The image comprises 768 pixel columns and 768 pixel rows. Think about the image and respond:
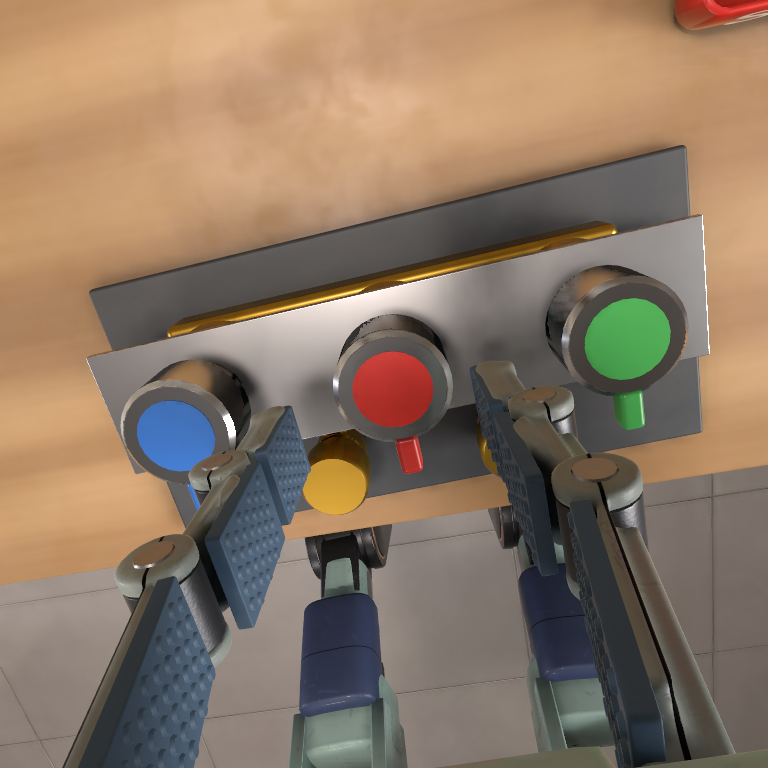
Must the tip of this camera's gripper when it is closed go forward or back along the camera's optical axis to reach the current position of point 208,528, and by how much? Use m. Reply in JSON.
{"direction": "back", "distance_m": 0.041}

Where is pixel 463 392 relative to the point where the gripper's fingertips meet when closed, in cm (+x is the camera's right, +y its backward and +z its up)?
(3.3, -7.3, 1.5)

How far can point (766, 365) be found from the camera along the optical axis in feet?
1.017

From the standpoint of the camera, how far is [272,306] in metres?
0.273

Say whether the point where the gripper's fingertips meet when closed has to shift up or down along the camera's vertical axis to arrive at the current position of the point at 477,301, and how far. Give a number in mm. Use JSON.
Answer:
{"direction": "up", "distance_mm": 51}

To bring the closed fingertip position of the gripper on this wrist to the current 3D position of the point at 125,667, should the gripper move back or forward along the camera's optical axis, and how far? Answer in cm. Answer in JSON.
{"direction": "back", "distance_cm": 8.1}

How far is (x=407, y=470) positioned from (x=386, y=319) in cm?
5.5

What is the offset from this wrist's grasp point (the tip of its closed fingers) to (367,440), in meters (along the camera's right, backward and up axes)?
(-0.010, -0.152, -0.013)

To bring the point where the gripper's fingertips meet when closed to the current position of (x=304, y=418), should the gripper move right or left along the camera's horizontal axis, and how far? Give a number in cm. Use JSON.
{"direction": "left", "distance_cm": 3.5}

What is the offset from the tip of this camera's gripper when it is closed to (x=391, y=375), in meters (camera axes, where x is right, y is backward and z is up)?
(0.002, -0.029, 0.021)

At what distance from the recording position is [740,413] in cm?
32.0

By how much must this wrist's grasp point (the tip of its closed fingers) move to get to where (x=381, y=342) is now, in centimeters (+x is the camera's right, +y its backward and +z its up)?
(-0.2, -2.6, 3.2)

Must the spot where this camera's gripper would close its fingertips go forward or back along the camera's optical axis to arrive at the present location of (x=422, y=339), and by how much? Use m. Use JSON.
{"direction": "forward", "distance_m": 0.027}

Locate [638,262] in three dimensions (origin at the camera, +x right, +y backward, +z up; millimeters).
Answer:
(98, -223, 47)

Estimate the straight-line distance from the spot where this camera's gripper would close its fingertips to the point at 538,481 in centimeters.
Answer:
6.4

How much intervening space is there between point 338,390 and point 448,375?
0.126 feet

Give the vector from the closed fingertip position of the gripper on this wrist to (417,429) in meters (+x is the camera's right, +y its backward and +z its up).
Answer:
(0.011, -0.037, 0.002)

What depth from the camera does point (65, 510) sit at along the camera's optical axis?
0.351 metres

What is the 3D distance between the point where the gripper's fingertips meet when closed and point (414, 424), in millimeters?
38

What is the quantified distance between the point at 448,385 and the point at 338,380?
0.038 metres
